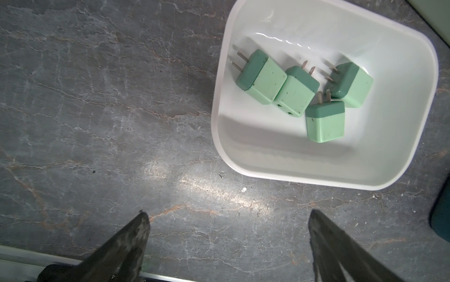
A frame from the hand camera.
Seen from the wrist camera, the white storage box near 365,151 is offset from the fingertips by 0.203 m right.
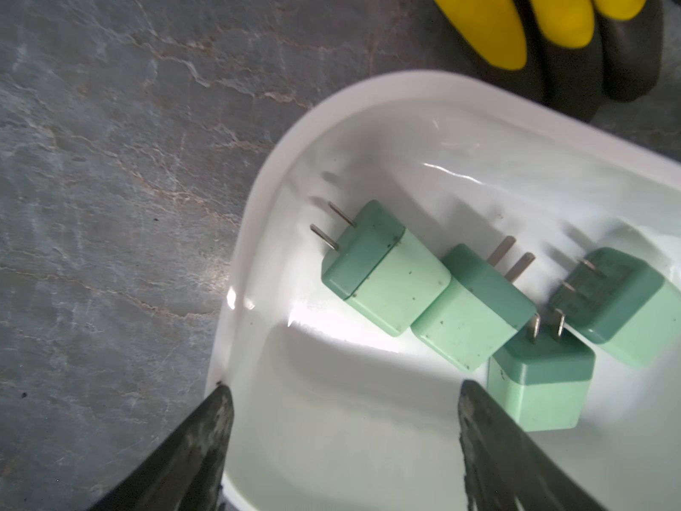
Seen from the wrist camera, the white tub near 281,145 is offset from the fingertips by 0.014 m left.
